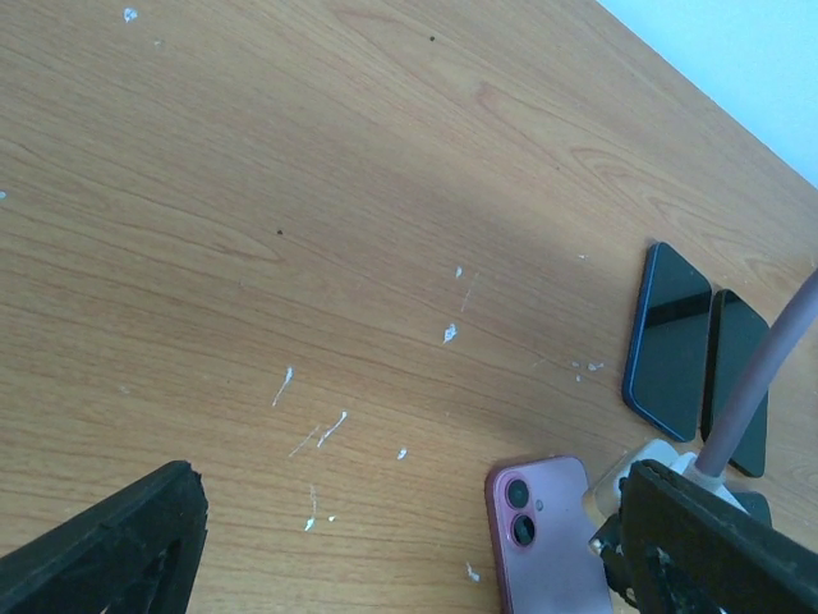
How far are the tips of the gripper jaws from the maroon-cased phone? Reply in plain English.

The gap is 8.3 inches.

